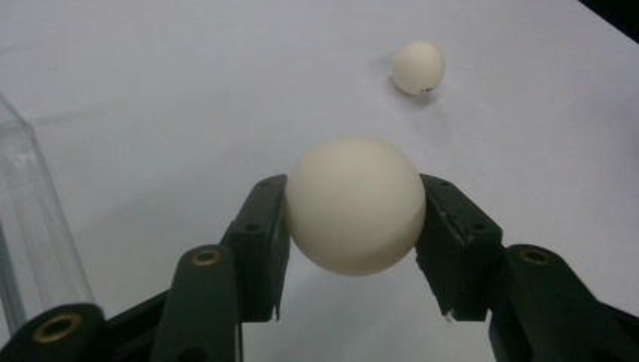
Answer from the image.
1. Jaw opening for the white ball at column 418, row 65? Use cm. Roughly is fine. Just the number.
4
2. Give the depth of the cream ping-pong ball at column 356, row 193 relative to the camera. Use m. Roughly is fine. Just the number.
0.07
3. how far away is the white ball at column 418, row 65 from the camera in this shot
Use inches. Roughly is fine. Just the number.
9
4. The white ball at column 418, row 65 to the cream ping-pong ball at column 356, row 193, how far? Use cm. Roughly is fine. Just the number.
20
